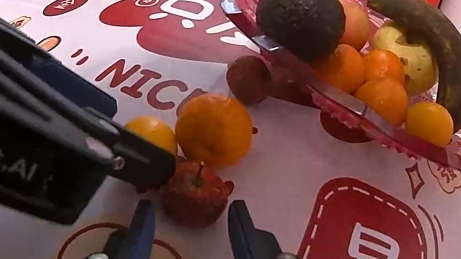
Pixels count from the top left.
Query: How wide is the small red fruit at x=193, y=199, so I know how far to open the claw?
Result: 3 cm
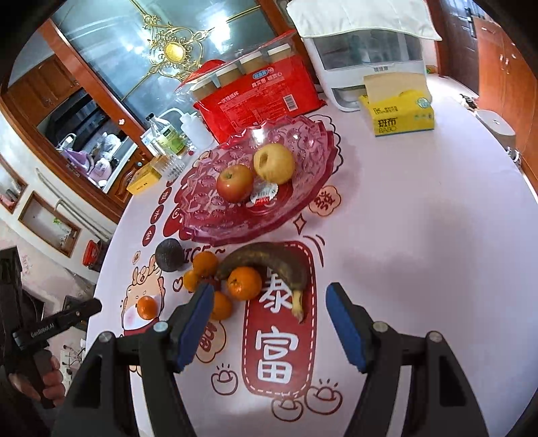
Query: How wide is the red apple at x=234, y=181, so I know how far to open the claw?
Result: 6 cm
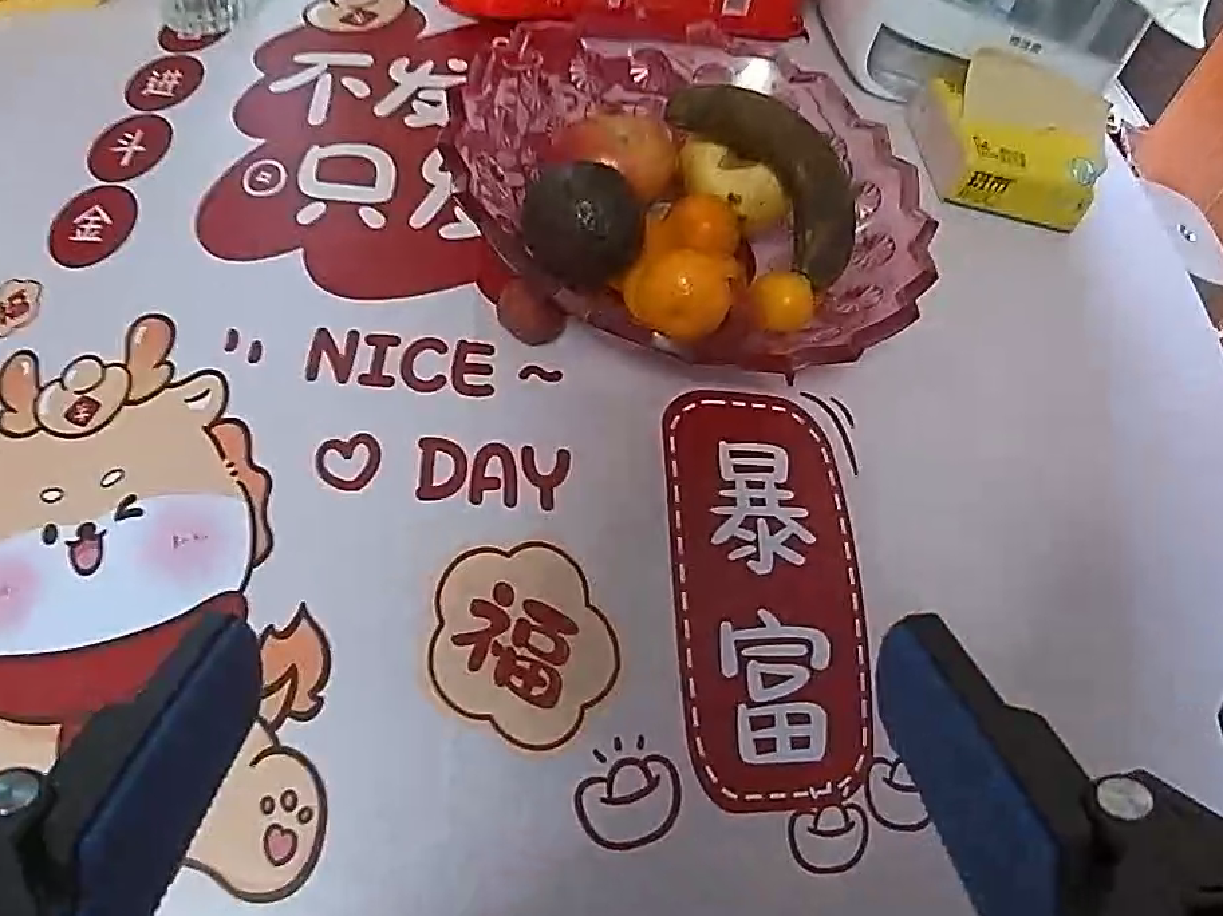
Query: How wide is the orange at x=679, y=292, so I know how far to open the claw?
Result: 5 cm
